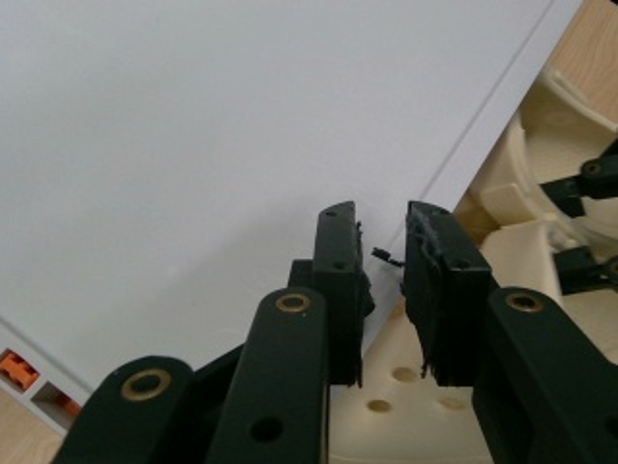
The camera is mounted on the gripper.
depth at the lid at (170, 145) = 135 mm
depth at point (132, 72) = 144 mm
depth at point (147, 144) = 135 mm
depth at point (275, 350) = 61 mm
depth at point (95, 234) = 124 mm
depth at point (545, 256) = 159 mm
